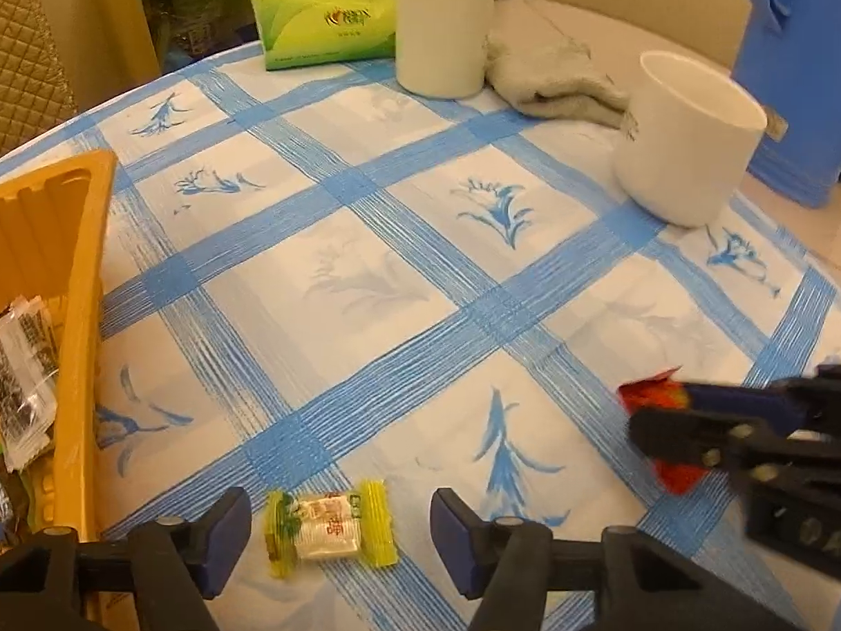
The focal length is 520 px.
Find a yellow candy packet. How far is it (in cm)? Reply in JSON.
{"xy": [305, 526], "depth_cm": 16.9}
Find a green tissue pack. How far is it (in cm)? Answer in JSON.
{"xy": [316, 11], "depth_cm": 32.9}
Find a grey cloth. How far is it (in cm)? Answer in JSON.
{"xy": [539, 70], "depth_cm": 30.5}
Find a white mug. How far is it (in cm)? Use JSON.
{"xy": [693, 130], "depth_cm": 19.8}
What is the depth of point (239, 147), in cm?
31.1
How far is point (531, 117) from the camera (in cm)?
31.9
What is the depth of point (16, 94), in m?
0.72
